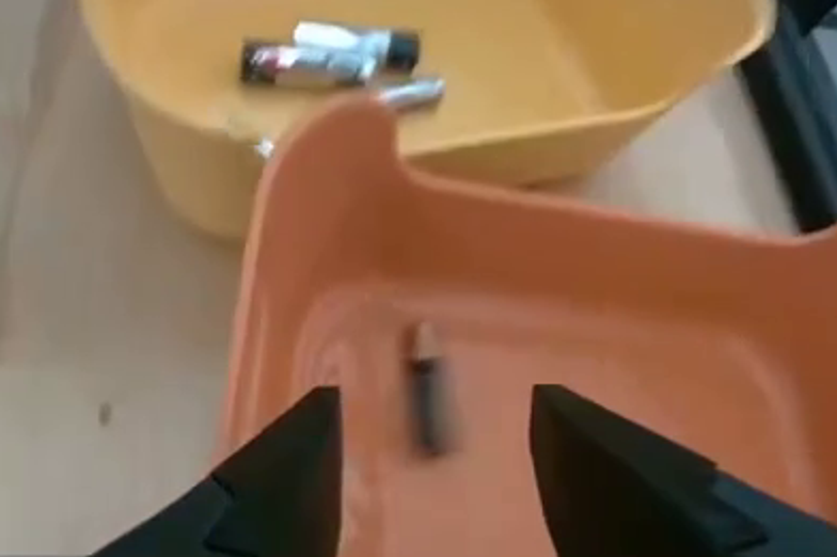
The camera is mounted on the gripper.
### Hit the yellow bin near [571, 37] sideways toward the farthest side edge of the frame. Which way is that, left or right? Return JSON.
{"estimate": "left"}

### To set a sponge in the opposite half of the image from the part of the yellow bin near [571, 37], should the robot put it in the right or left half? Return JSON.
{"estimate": "left"}

